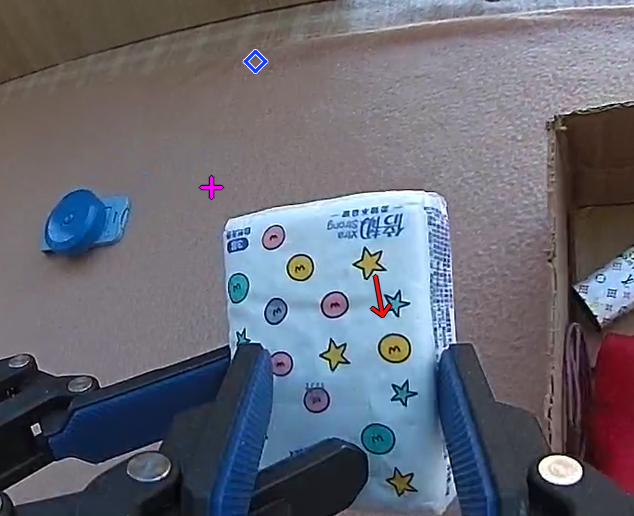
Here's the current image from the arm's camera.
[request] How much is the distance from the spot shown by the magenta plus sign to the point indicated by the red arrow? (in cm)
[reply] About 25 cm apart.
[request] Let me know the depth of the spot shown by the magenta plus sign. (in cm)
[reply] 36 cm or so.
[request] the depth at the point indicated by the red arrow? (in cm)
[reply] 12 cm from the camera.
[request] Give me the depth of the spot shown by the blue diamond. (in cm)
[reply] Its depth is about 40 cm.
